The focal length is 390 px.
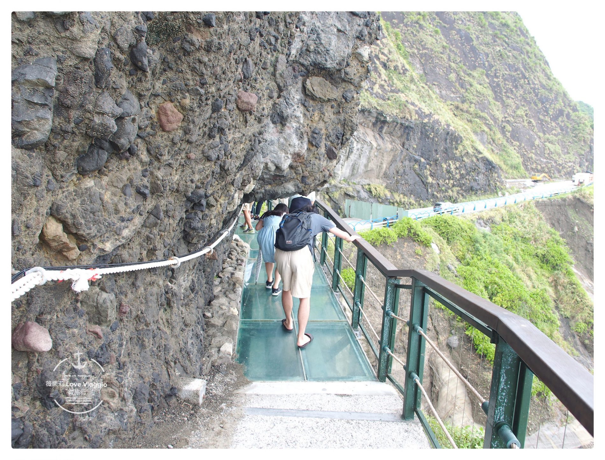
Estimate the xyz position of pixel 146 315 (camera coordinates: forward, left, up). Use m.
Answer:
(2.21, 0.89, -0.49)

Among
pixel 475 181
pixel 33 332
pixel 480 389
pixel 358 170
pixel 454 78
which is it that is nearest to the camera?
pixel 33 332

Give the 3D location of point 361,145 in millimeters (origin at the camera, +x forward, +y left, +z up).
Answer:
(24453, -3754, 5314)

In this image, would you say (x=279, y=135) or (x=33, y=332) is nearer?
(x=33, y=332)

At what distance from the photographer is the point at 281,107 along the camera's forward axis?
356 cm

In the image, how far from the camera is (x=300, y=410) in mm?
2447

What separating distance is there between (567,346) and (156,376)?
18.6 m

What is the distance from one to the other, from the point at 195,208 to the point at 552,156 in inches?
1993

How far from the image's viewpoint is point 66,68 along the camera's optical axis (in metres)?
1.36

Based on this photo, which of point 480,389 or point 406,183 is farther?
point 406,183

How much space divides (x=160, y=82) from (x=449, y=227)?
1951cm

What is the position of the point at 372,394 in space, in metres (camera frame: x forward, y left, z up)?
(2.69, -0.49, -1.14)

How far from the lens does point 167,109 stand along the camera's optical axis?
1.99 metres

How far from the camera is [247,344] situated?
11.4 ft

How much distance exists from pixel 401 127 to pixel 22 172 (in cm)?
2724

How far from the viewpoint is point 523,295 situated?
15398 mm

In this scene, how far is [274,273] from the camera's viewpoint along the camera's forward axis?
468 centimetres

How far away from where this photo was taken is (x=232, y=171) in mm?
2920

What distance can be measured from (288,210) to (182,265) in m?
1.18

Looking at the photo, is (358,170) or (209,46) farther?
(358,170)

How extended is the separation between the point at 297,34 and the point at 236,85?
1251 mm

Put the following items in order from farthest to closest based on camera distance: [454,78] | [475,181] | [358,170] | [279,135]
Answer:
[454,78] → [475,181] → [358,170] → [279,135]

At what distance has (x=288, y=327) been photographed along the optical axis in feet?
12.0
